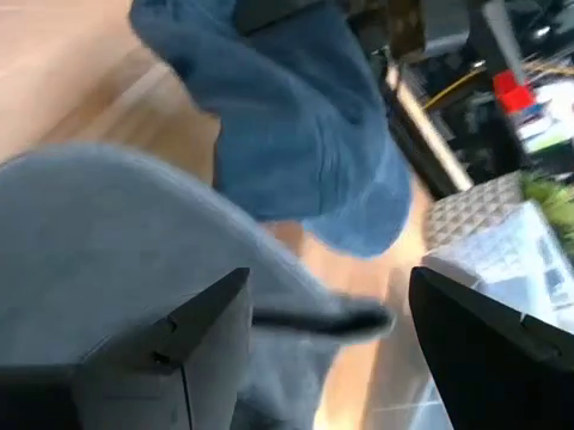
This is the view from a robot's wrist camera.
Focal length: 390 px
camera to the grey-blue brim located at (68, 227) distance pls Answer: 16.6 centimetres
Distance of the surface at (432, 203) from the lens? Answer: 60.5 centimetres
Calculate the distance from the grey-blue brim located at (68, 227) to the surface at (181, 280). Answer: 5.2 centimetres
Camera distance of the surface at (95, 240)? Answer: 17.0 centimetres
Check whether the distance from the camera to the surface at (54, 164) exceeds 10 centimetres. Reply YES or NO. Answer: YES
